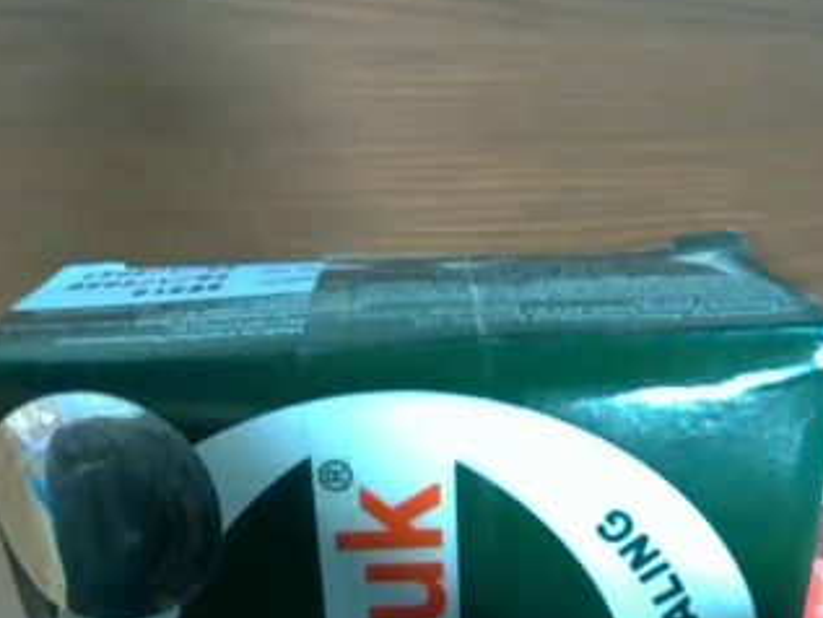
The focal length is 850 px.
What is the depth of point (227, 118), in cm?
35.0
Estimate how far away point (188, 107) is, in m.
0.346
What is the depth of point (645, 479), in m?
0.058
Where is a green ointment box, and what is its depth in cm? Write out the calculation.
Pixel: (403, 486)
Edge pixels: (13, 566), (817, 527)
Apparent span = √((817 − 13)² + (566 − 527)²) = 805 px
Actual span ≈ 5.8 cm
Distance from the camera = focal length × actual span ÷ apparent span = 850 × 5.8 ÷ 805 = 6.1 cm
